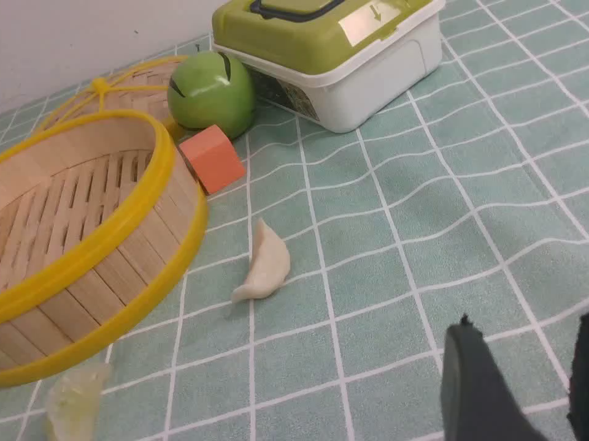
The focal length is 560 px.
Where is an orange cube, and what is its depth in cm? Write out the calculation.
Position in the image: (207, 149)
Endpoints: (198, 133), (228, 185)
Apparent span = √((228 - 198)² + (185 - 133)²) = 60 px
True span ≈ 4.7 cm
Depth = focal length × true span / apparent span = 560 × 4.7 / 60 = 43.9 cm
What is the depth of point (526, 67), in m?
0.418
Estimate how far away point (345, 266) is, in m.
0.332
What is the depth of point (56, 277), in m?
0.321
